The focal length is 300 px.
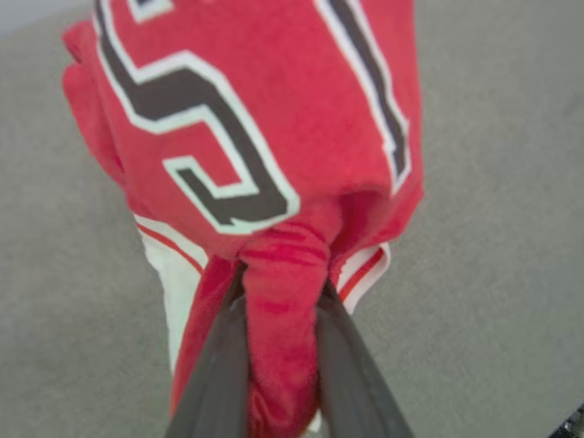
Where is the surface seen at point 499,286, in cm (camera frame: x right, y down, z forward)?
(14.2, 4.6, 20.2)

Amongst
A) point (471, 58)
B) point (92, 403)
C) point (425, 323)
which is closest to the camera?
point (92, 403)

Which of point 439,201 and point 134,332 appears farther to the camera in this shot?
point 439,201

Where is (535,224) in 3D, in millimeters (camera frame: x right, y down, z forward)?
(180, 4, 220)

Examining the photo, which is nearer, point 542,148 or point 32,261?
point 32,261

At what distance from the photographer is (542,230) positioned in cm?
22.0

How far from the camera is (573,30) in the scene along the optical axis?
307 mm

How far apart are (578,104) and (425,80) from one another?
5.97 inches

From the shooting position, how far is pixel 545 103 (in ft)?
0.845

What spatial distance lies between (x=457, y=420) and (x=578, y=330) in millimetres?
119

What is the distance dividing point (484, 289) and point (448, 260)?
32 millimetres

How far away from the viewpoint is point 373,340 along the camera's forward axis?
0.589 ft

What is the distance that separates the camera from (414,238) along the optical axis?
20.0cm

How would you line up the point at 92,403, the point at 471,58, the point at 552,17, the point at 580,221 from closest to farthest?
the point at 92,403 < the point at 580,221 < the point at 471,58 < the point at 552,17

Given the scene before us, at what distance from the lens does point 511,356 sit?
0.633 feet

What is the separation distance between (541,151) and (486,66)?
0.088 metres

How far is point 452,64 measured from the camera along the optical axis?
10.12 inches

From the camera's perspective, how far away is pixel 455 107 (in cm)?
24.0

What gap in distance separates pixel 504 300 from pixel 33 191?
12.59 inches

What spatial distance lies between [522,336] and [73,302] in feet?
0.941

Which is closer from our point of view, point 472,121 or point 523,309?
point 523,309

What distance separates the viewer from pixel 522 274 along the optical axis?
0.208 m

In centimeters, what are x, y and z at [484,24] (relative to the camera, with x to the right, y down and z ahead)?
(18.2, -18.5, 28.4)
